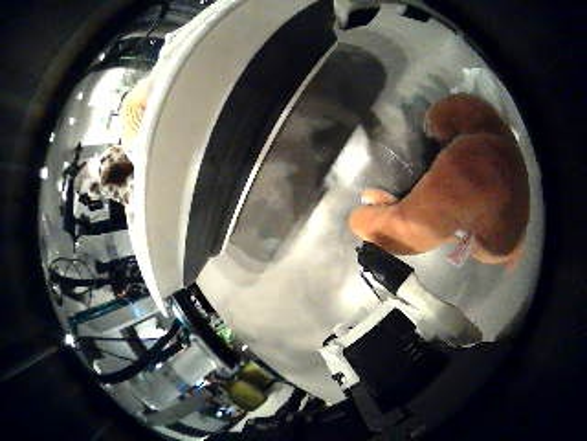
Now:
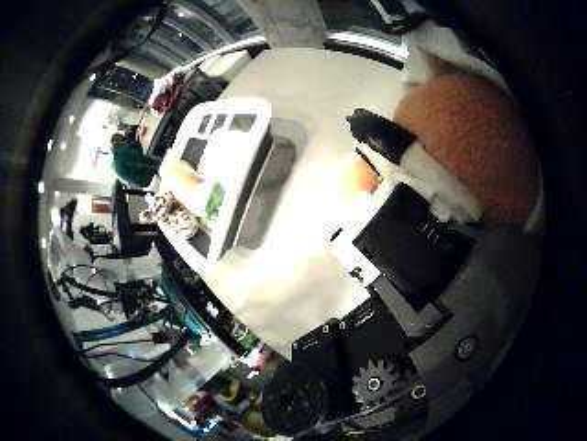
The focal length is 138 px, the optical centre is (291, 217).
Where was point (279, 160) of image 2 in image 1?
[342, 80]
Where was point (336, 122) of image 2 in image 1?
out of view
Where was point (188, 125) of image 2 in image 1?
out of view
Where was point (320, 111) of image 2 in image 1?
out of view
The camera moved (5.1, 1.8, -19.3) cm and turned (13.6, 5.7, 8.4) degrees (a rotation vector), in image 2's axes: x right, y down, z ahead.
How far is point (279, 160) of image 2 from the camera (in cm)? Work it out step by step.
Same point in image 1: (342, 80)
Lens distortion: too large to triangulate
Depth ≈ 32.8 cm
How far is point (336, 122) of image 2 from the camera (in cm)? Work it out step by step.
Same point in image 1: out of view, so can't triangulate
Depth ≈ 28.3 cm
